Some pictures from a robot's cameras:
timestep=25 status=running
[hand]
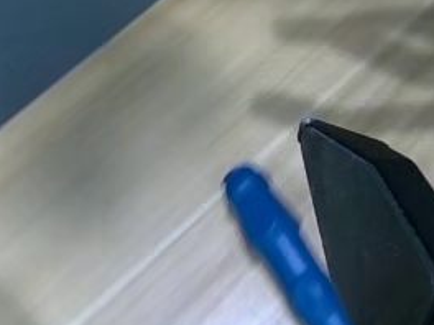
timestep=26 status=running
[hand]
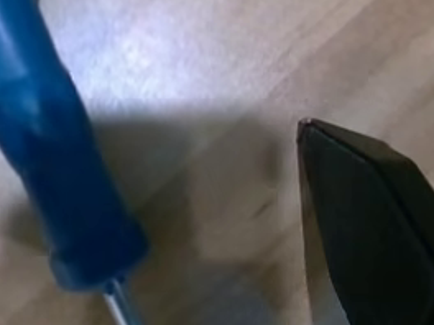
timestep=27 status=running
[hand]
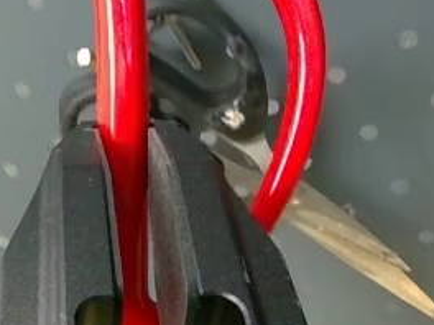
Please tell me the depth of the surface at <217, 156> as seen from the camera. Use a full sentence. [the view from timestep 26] Relative to the camera, the surface at <217, 156> sits at a depth of 15.1 centimetres.
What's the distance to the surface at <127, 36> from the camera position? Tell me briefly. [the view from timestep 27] The surface at <127, 36> sits 11.6 centimetres from the camera.
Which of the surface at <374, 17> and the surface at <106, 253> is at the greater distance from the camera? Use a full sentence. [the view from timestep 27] Of the pair the surface at <374, 17> and the surface at <106, 253>, the one farther out is the surface at <374, 17>.
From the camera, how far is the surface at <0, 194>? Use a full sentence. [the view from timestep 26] The camera is separated from the surface at <0, 194> by 14.3 centimetres.
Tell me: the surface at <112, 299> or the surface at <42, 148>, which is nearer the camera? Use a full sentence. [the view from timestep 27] In the depth comparison of the surface at <112, 299> and the surface at <42, 148>, the closer one is the surface at <112, 299>.
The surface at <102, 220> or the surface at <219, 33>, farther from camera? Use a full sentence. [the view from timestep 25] Of the two, the surface at <102, 220> and the surface at <219, 33>, the farther is the surface at <219, 33>.
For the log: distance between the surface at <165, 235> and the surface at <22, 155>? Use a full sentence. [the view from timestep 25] A straight line from the surface at <165, 235> to the surface at <22, 155> would be 8.6 centimetres long.
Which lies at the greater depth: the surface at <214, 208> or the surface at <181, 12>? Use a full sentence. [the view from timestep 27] Measured from the camera, the farther of the surface at <214, 208> and the surface at <181, 12> is the surface at <181, 12>.
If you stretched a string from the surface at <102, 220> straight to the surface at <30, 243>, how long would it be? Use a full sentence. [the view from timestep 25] As the crow flies, the surface at <102, 220> to the surface at <30, 243> is 3.5 centimetres.
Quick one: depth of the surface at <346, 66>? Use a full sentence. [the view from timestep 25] From the look of it, the surface at <346, 66> is 32.7 centimetres from the camera.
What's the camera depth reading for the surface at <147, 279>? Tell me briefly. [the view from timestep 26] The surface at <147, 279> sits 14.7 centimetres from the camera.
